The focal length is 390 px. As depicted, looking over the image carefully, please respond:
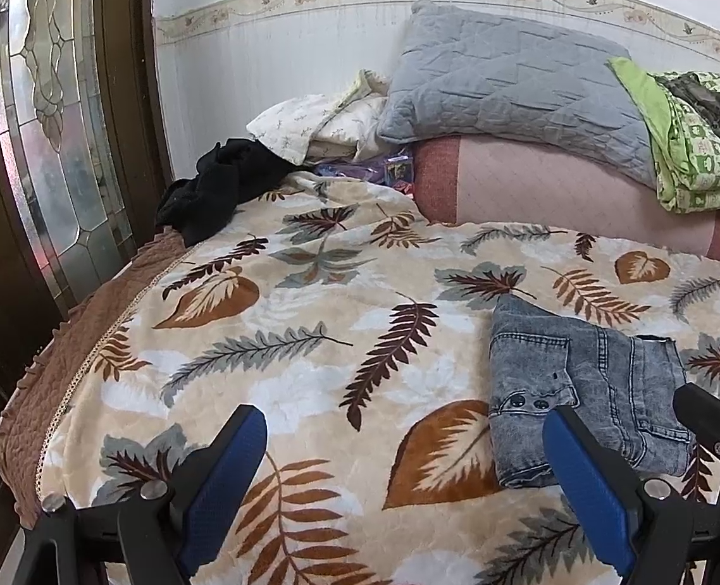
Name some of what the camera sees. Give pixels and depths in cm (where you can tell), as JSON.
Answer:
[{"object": "leaf-patterned blanket", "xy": [303, 326], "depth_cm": 49.6}, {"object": "grey pillow", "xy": [505, 85], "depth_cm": 65.6}, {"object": "glass-panelled door", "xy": [50, 79]}, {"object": "pink padded bolster", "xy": [531, 186], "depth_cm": 72.0}]

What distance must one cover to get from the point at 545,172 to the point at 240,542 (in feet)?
2.61

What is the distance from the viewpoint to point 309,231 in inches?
27.68

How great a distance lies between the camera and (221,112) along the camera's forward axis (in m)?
1.13

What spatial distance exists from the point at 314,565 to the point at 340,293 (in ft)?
1.19

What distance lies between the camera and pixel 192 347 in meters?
0.47

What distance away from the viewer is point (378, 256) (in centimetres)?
64.9

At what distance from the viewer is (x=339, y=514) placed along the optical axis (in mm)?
288

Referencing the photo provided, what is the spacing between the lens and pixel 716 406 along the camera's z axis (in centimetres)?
9.6

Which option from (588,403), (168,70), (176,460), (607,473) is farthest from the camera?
(168,70)

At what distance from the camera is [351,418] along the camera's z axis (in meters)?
0.38

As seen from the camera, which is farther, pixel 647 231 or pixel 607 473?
pixel 647 231

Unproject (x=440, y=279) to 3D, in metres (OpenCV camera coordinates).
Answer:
(0.123, -0.020, 0.585)

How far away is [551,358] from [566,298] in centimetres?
18.8

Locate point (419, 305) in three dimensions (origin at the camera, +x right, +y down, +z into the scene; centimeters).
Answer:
(8.2, 1.7, 53.0)

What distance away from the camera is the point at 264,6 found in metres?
0.90

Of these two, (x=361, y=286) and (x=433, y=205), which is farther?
(x=433, y=205)

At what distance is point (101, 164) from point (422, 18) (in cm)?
96.2
